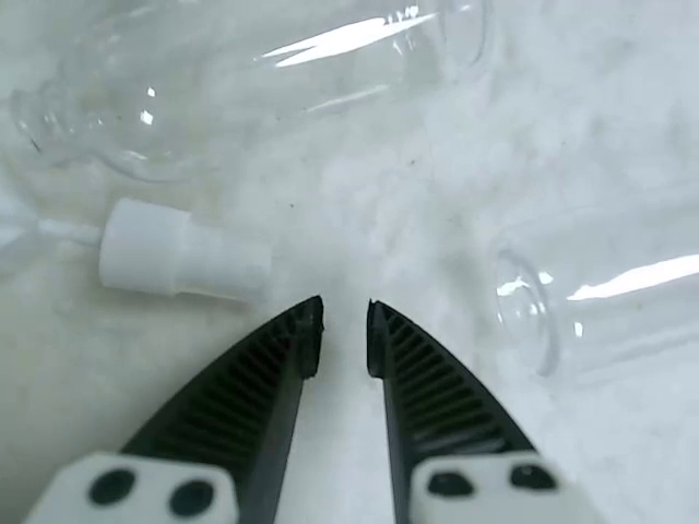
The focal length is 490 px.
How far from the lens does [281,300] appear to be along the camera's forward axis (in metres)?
0.154

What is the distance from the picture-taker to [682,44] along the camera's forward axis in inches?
6.90

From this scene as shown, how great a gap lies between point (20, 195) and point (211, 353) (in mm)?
76

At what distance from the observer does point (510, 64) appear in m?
0.168

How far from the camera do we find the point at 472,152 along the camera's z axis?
0.164 metres

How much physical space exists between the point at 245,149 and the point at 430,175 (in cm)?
6.1

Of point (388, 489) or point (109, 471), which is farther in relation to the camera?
point (388, 489)

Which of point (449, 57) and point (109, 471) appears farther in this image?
point (449, 57)

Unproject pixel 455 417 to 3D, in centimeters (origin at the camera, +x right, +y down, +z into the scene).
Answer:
(1.8, 3.0, 9.4)

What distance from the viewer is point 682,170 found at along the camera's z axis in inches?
6.66

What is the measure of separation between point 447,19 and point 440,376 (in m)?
0.125

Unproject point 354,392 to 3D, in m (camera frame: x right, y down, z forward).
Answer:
(-0.002, 0.041, 0.153)

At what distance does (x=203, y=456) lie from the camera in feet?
0.271

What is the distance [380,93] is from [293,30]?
36 mm

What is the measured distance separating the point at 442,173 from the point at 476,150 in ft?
0.046

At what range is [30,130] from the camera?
15.4 cm

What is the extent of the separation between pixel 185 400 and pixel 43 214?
0.094m

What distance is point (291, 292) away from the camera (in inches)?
6.10

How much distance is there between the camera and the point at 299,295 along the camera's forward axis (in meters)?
0.155

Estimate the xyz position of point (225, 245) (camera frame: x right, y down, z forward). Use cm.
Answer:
(-3.8, -0.5, 13.8)
